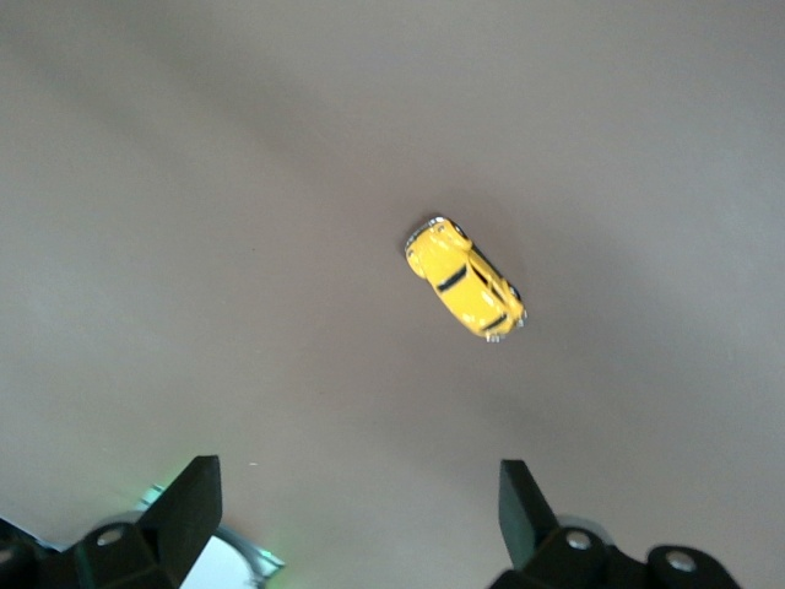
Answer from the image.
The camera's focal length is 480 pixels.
How much does the yellow beetle car measure along its longest side?
0.108 m.
Distance of the yellow beetle car from the lens?
0.353 m.
What width must the gripper clear to close on the yellow beetle car?
0.047 m.
